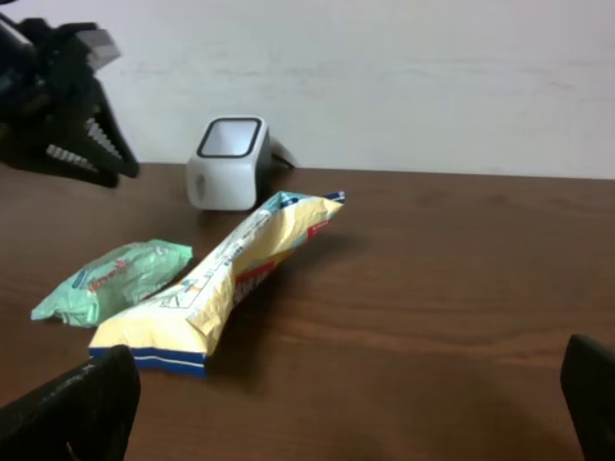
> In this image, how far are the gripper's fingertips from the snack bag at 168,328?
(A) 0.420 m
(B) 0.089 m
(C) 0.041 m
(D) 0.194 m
(D)
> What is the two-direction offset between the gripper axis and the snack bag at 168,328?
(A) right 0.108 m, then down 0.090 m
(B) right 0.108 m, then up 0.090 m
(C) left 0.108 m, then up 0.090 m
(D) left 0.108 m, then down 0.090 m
(D)
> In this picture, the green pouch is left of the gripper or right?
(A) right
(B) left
(B)
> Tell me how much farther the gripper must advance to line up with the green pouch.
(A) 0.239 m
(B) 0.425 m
(A)
